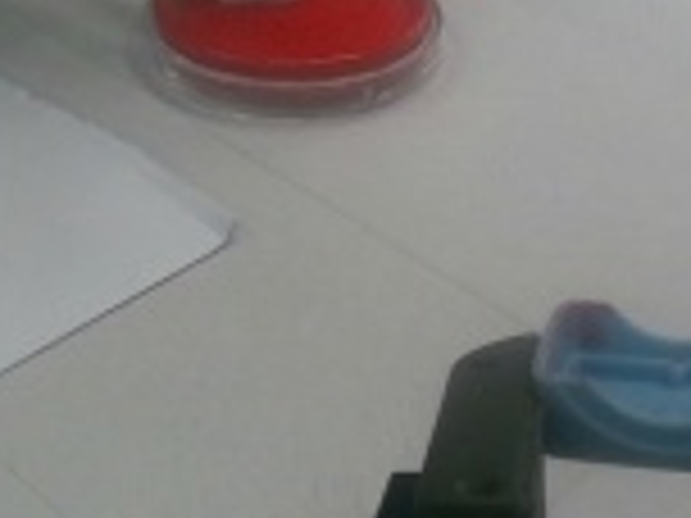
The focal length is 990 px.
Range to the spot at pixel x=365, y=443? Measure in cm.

roughly 18.6 centimetres

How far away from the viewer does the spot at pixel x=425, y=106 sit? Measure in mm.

roughly 275 millimetres

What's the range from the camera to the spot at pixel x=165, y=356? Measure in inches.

roughly 8.1 inches

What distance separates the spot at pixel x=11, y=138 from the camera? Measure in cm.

roughly 26.6 centimetres

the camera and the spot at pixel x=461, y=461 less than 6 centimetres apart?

no

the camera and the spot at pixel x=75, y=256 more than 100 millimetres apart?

yes

